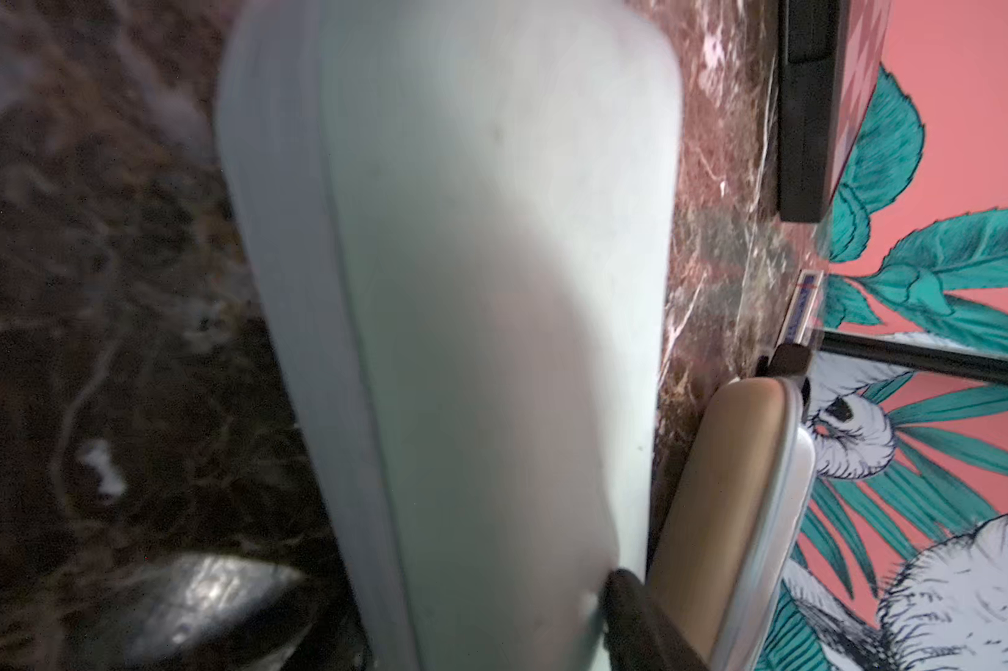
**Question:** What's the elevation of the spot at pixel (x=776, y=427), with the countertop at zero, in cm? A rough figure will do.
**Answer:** 5 centimeters.

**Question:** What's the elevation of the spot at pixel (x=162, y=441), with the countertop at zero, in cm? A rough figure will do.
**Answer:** 0 centimeters.

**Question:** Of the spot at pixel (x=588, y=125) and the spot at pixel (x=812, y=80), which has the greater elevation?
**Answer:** The spot at pixel (x=588, y=125).

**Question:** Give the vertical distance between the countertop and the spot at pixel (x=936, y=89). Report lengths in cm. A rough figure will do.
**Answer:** 6 centimeters.

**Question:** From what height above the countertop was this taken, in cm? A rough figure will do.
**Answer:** 8 centimeters.

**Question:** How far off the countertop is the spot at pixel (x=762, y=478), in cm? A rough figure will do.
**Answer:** 5 centimeters.

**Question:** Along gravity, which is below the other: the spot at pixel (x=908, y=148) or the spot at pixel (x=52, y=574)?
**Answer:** The spot at pixel (x=52, y=574).

